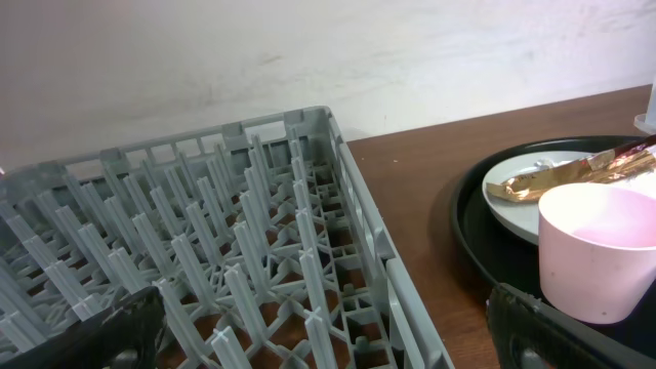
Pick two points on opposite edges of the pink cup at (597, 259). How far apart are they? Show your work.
Actual size ≈ 10.2 cm
Edges: (597, 183), (597, 323)
Size in the image = 323 - 183 = 140 px
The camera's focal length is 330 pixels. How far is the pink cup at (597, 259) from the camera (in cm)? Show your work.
Depth = focal length · actual size / size in the image = 330 · 10.2 / 140 = 24.0 cm
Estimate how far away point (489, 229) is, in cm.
35.4
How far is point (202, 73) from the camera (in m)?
0.549
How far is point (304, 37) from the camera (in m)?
0.536
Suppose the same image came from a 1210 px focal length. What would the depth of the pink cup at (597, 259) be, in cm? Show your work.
Depth = focal length · actual size / size in the image = 1210 · 10.2 / 140 = 88.2 cm
